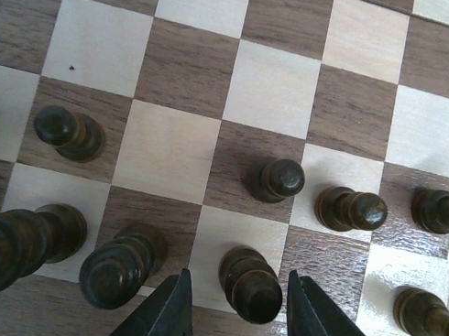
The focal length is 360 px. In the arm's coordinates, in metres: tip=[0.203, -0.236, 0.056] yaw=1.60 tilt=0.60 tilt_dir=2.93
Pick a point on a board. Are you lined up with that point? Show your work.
Board: at (212, 63)
Where the gripper would land if it went straight down: (241, 294)
Offset right in the image ≈ -0.007 m
Offset up in the image ≈ 0.073 m
Image right, in the arm's axes = (cos(yaw), sin(yaw)) = (cos(1.60), sin(1.60)) = (-0.029, 1.000)
Image up, in the arm's axes = (-sin(yaw), cos(yaw)) = (-1.000, -0.029)
Move = offset right * image right + offset up * image up = -0.007 * (-0.029, 1.000) + 0.073 * (-1.000, -0.029) = (-0.073, -0.009) m
Goal = tip + move = (0.203, -0.236) + (-0.073, -0.009) = (0.130, -0.245) m
Distance to move = sqrt((-0.073)^2 + (-0.009)^2) = 0.074 m
Lined up (within 0.02 m)? 0.074 >= 0.02, so no
